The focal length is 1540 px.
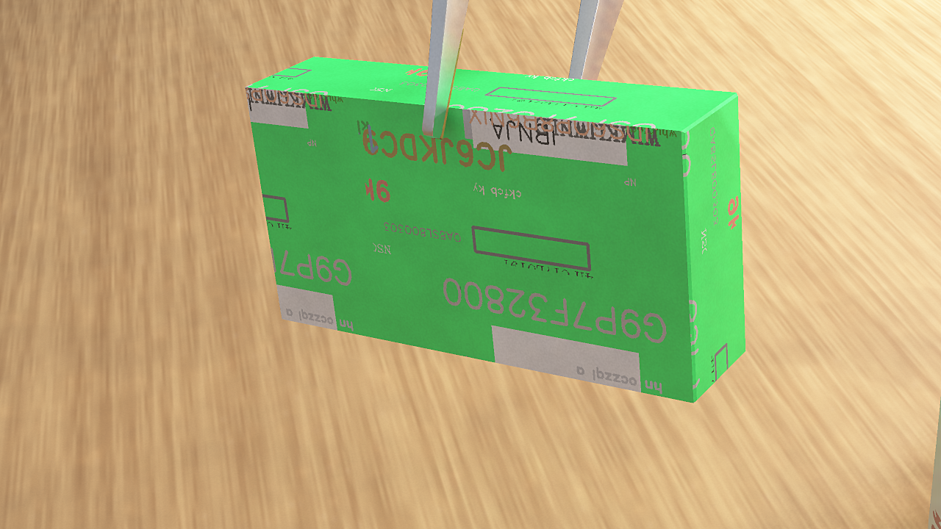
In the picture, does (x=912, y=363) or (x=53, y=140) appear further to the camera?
(x=53, y=140)

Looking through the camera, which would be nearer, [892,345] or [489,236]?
[489,236]

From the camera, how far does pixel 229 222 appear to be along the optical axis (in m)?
0.991

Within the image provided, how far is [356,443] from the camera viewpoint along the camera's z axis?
30.36 inches

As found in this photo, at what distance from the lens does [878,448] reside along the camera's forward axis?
2.425 ft

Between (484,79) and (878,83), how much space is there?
663mm

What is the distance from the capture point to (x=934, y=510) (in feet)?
1.737

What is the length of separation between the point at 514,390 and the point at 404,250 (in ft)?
0.933

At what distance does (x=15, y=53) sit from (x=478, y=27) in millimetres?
388

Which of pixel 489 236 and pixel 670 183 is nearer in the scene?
pixel 670 183

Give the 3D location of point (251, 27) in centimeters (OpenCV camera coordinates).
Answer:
(-18.5, -20.0, 130.4)

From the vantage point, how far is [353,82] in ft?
1.755

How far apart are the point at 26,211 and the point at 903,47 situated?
653 millimetres

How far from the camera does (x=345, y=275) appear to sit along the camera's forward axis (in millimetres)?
551

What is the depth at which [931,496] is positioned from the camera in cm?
53.6

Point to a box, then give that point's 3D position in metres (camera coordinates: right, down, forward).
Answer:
(509, 219), at (0.013, -0.015, 0.500)

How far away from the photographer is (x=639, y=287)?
482mm

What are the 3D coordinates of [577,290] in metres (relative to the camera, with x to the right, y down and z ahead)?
(0.034, 0.008, 0.496)
